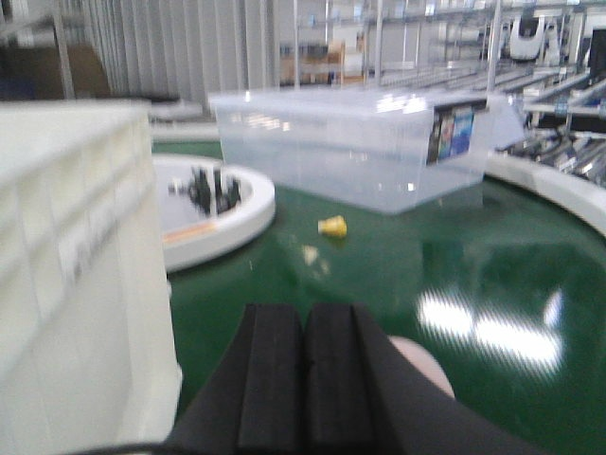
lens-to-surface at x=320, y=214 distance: 830 mm
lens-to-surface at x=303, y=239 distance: 722 mm
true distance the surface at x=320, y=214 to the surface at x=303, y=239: 119 mm
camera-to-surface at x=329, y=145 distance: 877 mm
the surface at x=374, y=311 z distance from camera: 517 mm
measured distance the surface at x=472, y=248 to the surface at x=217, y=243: 358 mm
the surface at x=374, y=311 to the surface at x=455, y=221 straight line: 328 mm
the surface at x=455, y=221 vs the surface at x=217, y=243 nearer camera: the surface at x=217, y=243
